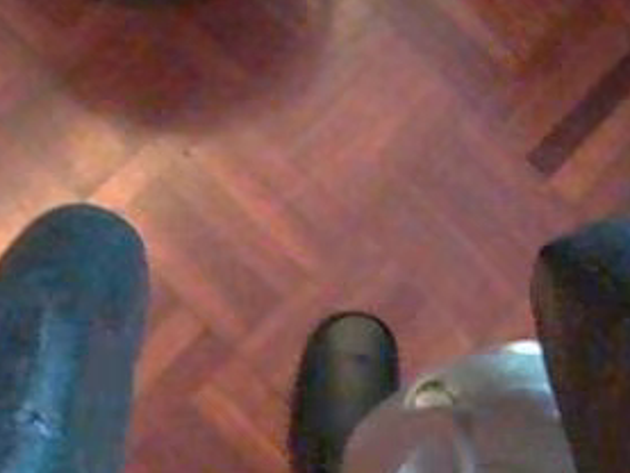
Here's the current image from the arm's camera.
(1) Tell me the distance from the viewpoint to pixel (274,180). Tell me briefly.
Solution: Pixel (274,180) sits about 0.661 metres away.
(2) From the camera, how far is pixel (628,385)? Tell me briefly.
Solution: That's 0.083 metres.
(3) Tell me how far into the scene pixel (410,312) sits, measured from the camera. Tell me briefly.
Solution: 0.658 metres.
(4) Need depth of pixel (508,169) from the camera. Tell me briefly.
Solution: It's about 0.675 metres away.
(5) What is the distance between the camera and pixel (562,276)? Tell me briefly.
Solution: Somewhere near 0.099 metres.
(6) Say the depth of pixel (53,219). Tell me briefly.
Solution: Around 0.093 metres.
(7) Report the depth value at pixel (569,435). Tell me briefly.
Solution: That's 0.102 metres.
(8) Calculate the distance from pixel (569,435) to pixel (628,385). Tell me briefly.
Solution: The distance is about 0.021 metres.
